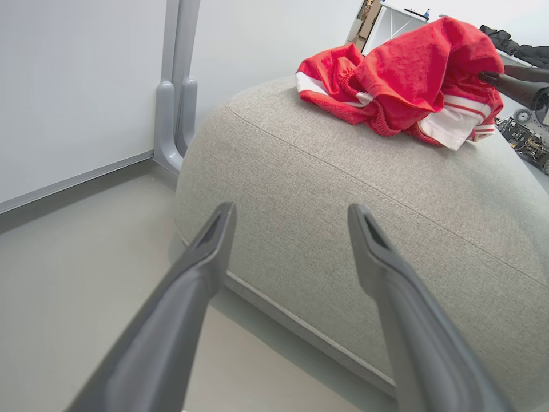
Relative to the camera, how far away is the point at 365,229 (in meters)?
0.090

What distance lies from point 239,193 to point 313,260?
4.66 inches

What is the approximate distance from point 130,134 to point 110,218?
0.172 meters

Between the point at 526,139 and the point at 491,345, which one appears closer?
the point at 491,345

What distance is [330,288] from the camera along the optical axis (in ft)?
1.101

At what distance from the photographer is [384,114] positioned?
12.89 inches

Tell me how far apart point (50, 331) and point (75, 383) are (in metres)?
0.085

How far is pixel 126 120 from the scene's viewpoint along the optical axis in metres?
0.543

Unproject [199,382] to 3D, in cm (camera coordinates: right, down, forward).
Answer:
(-10.4, 24.9, 40.1)

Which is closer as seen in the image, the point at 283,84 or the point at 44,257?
the point at 283,84

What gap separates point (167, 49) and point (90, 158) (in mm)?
251

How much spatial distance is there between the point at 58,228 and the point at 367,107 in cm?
55.5

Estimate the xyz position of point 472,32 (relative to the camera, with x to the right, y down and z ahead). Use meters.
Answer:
(0.218, -0.191, 0.286)

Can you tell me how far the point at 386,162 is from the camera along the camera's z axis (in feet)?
1.033

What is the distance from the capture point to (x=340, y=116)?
1.136 ft

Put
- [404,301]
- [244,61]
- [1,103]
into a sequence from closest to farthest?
[404,301] < [1,103] < [244,61]

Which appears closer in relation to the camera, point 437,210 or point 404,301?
point 404,301

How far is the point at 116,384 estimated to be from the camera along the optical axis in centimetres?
5.2

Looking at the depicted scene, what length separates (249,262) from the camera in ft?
1.253

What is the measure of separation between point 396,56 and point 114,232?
546mm

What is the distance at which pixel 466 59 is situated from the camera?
0.304 metres

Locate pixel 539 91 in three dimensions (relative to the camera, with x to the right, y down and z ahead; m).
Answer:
(0.283, -0.122, 0.273)

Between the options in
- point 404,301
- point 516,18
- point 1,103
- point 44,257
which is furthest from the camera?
point 516,18
